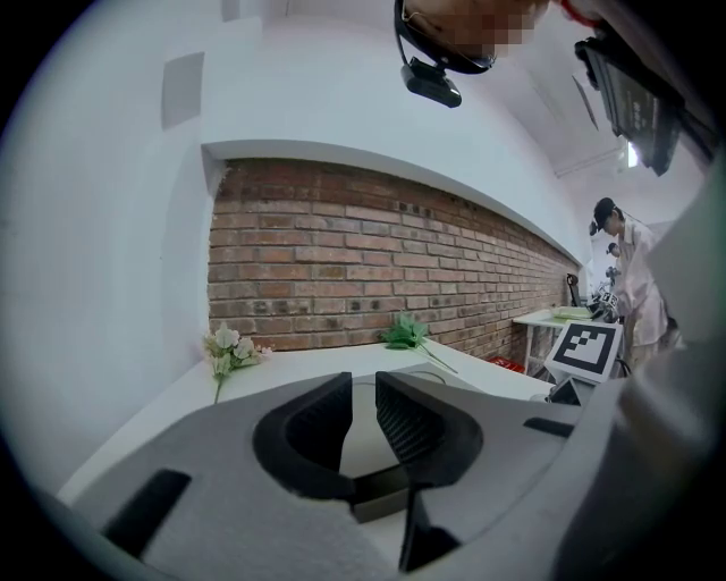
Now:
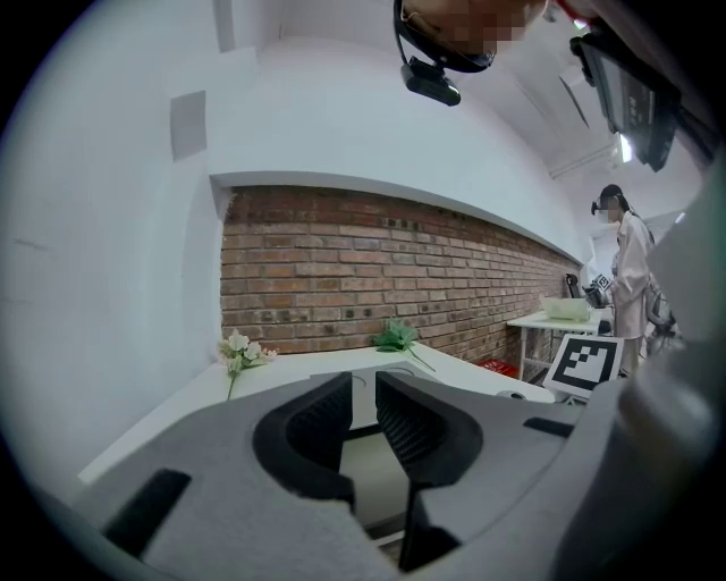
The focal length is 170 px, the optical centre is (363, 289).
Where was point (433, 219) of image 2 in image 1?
[446, 206]
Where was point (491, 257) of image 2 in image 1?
[500, 251]
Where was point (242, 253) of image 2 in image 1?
[233, 234]
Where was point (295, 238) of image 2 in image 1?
[295, 218]
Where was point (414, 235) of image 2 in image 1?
[426, 222]
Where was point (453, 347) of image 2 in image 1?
[461, 344]
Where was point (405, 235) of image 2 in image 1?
[417, 221]
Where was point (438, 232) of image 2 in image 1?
[450, 220]
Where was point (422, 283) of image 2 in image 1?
[433, 274]
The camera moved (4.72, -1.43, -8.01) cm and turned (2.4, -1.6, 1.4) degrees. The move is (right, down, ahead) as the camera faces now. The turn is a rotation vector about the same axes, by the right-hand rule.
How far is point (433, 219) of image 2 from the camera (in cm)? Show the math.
Same point in image 1: (446, 206)
Lens distortion: too large to triangulate
Depth ≈ 86.0 cm
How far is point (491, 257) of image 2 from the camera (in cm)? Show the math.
Same point in image 1: (500, 251)
Lens distortion: too large to triangulate
Depth ≈ 99.9 cm
